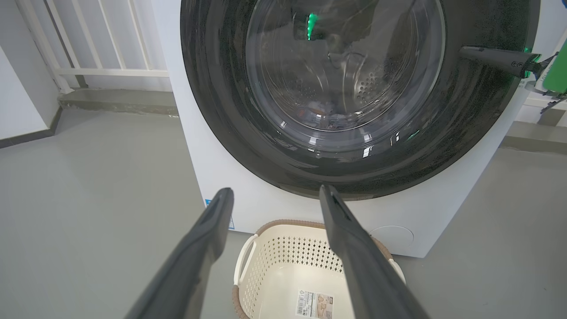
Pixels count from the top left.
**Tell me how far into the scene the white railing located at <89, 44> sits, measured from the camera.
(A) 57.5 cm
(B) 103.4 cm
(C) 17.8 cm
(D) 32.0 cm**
(B) 103.4 cm

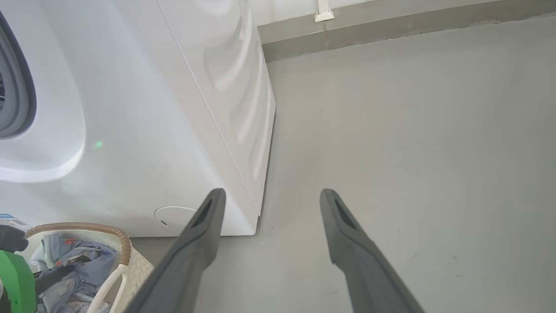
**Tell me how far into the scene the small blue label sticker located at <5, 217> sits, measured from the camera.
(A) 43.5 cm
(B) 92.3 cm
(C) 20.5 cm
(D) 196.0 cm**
(A) 43.5 cm

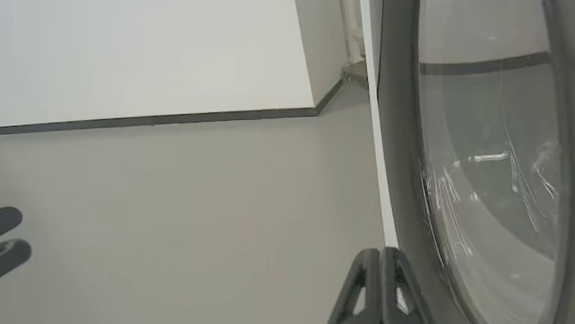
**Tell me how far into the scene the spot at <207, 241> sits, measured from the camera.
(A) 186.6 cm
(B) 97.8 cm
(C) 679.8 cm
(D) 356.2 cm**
(B) 97.8 cm

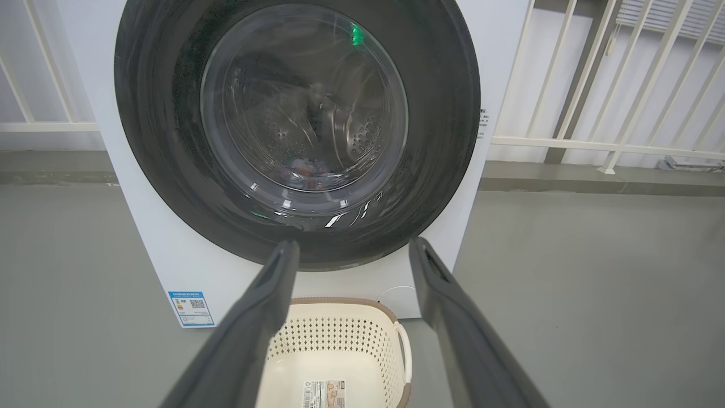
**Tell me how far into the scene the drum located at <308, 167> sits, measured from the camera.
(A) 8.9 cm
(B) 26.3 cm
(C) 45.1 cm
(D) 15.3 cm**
(C) 45.1 cm

